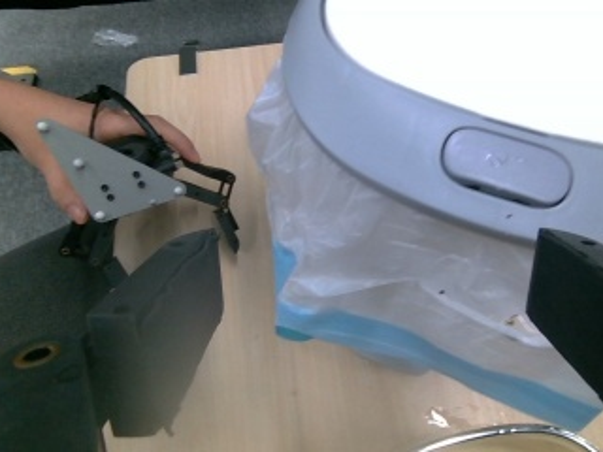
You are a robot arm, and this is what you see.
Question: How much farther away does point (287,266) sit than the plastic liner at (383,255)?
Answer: 8.0 centimetres

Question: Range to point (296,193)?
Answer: 17.7 centimetres

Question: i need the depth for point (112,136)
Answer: 32.8 centimetres

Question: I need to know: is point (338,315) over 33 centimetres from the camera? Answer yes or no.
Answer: No

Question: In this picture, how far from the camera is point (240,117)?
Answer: 46.6 centimetres

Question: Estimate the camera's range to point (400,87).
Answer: 14.0 centimetres

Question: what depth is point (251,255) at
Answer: 38.9 centimetres

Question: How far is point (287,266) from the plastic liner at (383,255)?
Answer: 9.1 centimetres

